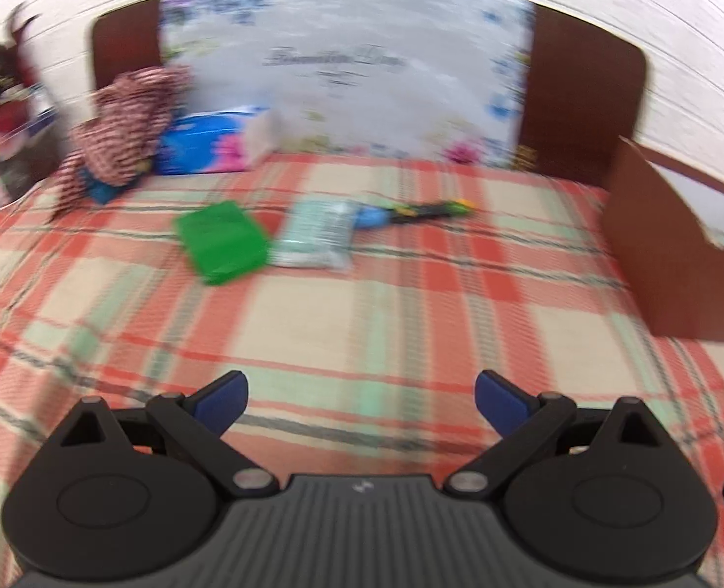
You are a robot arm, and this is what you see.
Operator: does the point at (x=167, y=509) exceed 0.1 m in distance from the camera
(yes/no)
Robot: no
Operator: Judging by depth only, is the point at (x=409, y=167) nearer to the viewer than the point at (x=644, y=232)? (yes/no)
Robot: no
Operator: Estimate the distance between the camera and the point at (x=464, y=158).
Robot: 0.458 m
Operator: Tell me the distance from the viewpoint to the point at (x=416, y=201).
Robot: 0.355 m
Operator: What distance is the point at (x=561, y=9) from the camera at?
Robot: 0.315 m
